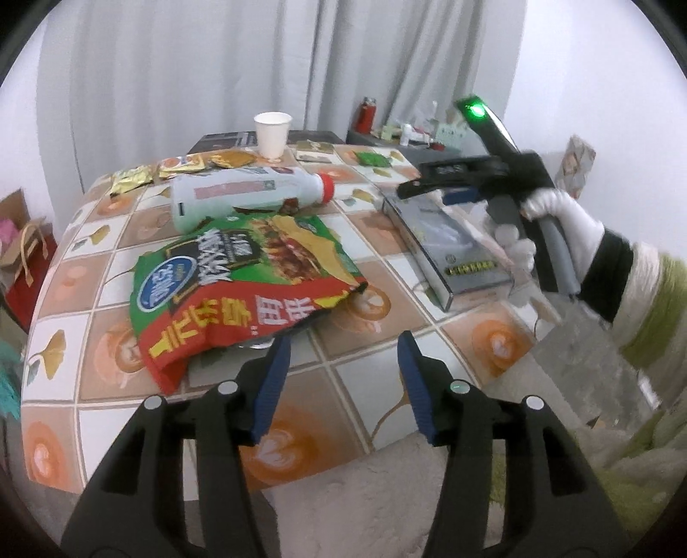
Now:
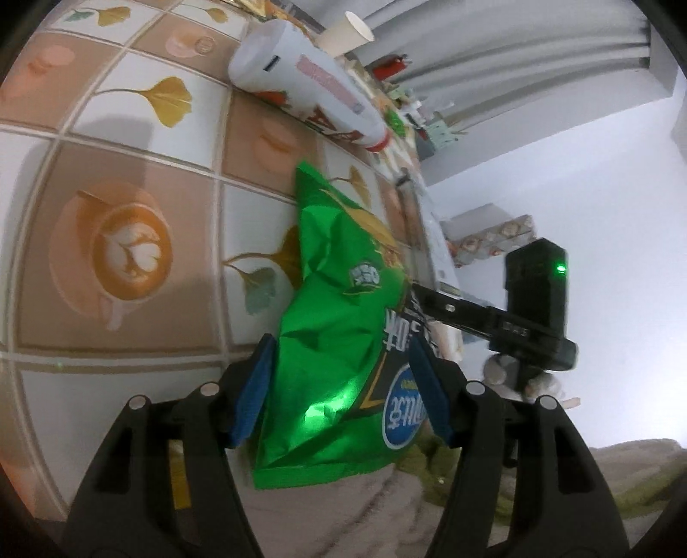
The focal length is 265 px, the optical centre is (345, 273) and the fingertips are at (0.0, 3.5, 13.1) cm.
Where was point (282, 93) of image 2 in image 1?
[207, 219]
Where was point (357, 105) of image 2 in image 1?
[268, 184]
